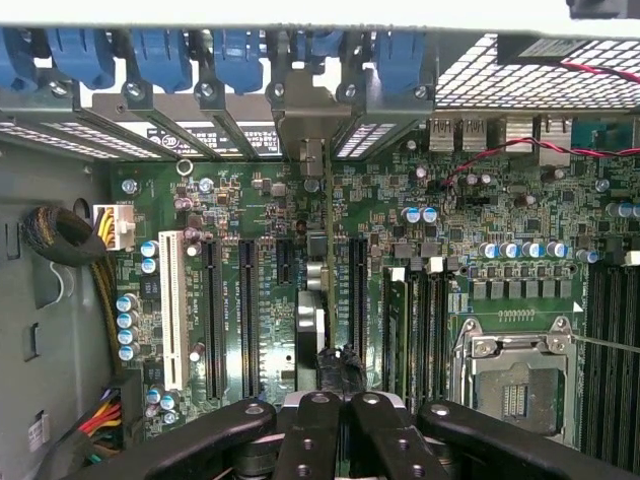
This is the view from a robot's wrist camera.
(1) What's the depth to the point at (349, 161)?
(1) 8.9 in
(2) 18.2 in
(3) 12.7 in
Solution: (1) 8.9 in
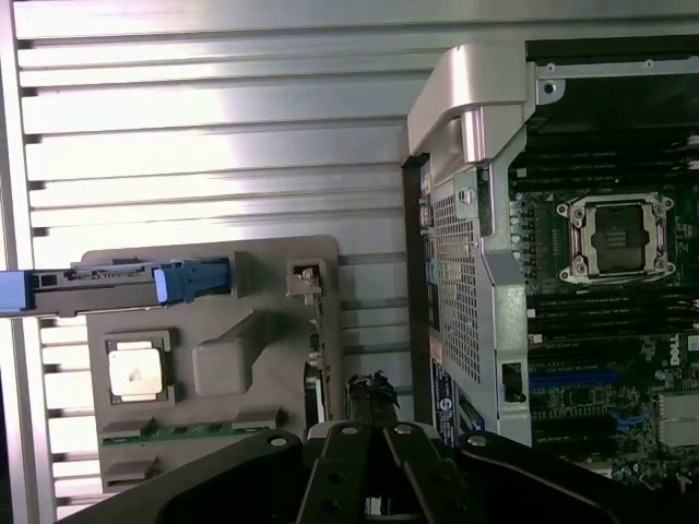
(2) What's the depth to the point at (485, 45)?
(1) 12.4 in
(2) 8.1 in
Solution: (2) 8.1 in
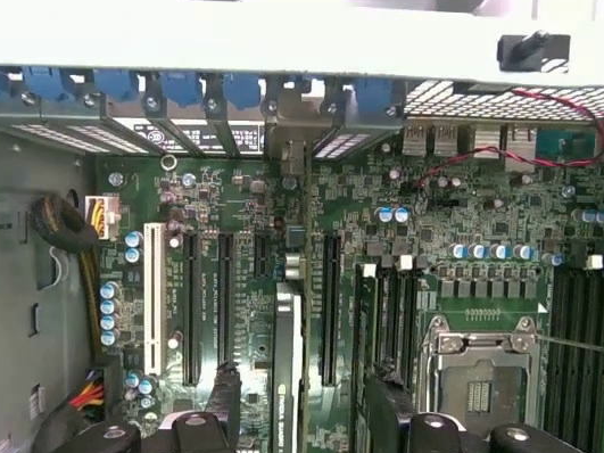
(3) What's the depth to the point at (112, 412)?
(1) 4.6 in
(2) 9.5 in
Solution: (2) 9.5 in
